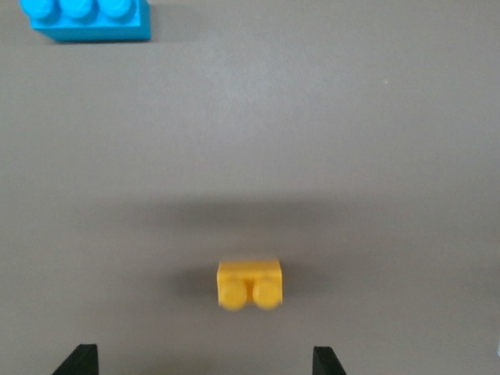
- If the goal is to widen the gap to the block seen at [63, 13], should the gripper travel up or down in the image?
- down
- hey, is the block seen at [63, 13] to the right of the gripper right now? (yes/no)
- no
